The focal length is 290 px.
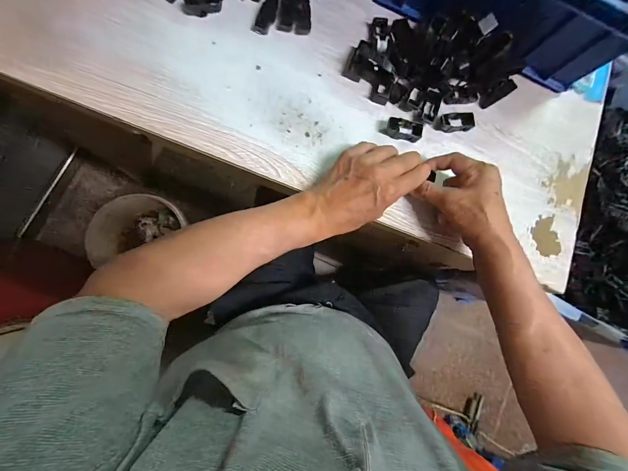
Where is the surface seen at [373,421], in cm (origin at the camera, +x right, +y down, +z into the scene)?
(5.1, 16.1, 25.3)

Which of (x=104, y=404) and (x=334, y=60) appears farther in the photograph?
(x=334, y=60)

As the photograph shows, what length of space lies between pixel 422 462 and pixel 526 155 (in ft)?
1.41

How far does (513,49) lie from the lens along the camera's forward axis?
0.39 m

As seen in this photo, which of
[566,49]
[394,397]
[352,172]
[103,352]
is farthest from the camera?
[566,49]

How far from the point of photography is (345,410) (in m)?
0.25

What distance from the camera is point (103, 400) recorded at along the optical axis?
0.20 m

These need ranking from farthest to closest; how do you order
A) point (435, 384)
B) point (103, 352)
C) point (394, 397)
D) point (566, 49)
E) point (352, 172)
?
point (435, 384)
point (566, 49)
point (352, 172)
point (394, 397)
point (103, 352)

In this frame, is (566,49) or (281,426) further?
(566,49)

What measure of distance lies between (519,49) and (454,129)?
126mm

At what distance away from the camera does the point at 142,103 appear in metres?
0.37

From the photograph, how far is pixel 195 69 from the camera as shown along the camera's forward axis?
0.39 metres

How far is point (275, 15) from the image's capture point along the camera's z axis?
1.318ft

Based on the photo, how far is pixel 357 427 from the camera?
23.2 centimetres

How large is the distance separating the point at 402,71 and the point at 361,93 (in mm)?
62

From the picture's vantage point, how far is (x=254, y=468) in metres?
0.17

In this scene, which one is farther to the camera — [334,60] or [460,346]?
[460,346]

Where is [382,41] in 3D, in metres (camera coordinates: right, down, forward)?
(0.096, -0.272, 0.410)

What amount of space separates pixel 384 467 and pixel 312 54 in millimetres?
462

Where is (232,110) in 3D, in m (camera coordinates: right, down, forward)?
(-0.108, -0.166, 0.387)

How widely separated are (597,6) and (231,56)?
44.1cm

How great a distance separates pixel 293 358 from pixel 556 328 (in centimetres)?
26.7

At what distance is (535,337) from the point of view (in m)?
0.29
